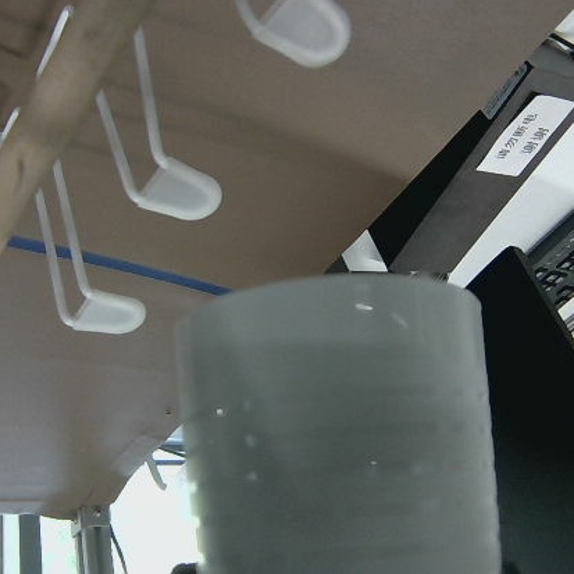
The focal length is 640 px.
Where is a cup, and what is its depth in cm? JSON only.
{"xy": [335, 389], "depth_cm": 11.2}
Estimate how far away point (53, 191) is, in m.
0.389
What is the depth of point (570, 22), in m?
0.544
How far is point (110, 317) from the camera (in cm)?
24.1
